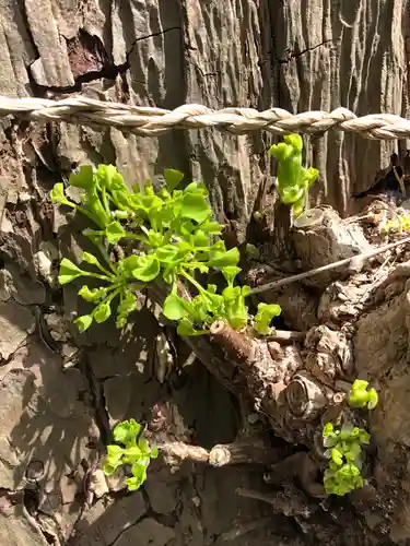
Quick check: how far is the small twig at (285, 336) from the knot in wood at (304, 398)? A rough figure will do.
0.05m
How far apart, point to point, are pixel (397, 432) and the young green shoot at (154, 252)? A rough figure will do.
0.14m
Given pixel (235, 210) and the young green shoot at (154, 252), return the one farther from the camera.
pixel (235, 210)
